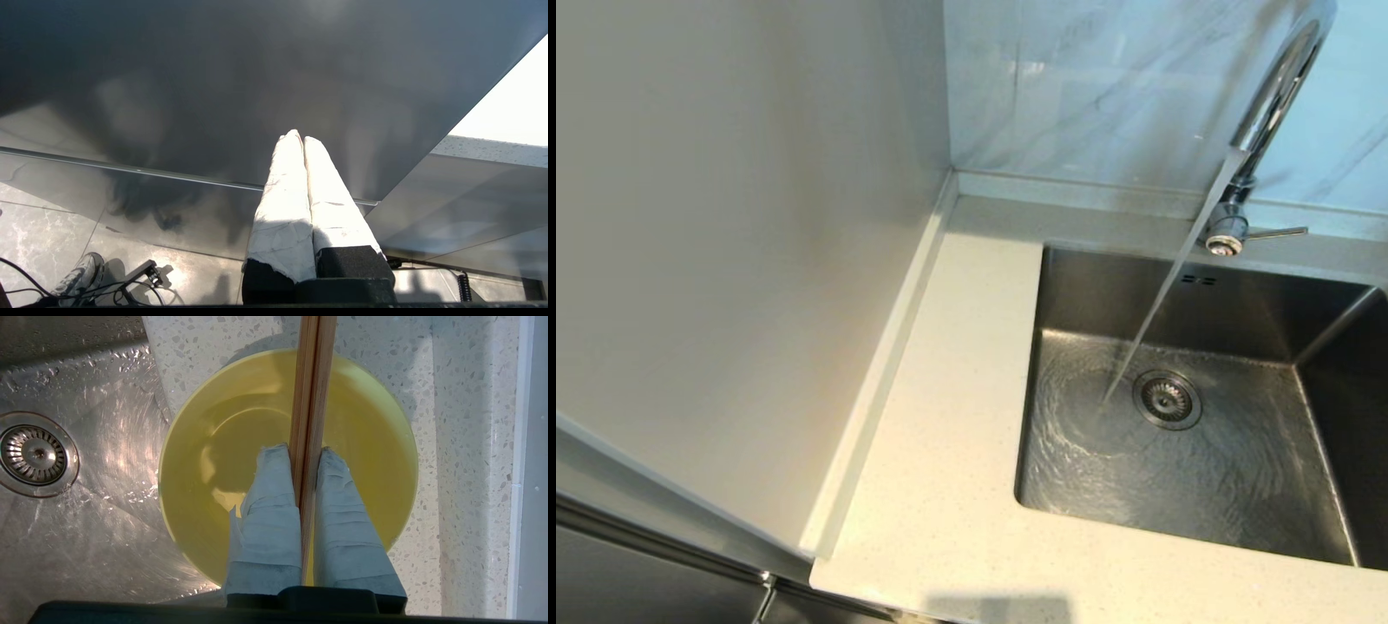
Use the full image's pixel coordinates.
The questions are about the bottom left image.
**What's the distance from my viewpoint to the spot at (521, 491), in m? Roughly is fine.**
0.15 m, roughly.

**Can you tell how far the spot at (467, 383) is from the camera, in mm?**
Roughly 147 mm.

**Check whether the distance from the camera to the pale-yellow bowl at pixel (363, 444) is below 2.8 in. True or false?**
False

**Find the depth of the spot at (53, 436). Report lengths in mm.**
Estimated at 380 mm.

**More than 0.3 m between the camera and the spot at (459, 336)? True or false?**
False

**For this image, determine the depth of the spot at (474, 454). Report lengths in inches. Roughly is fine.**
About 6 in.

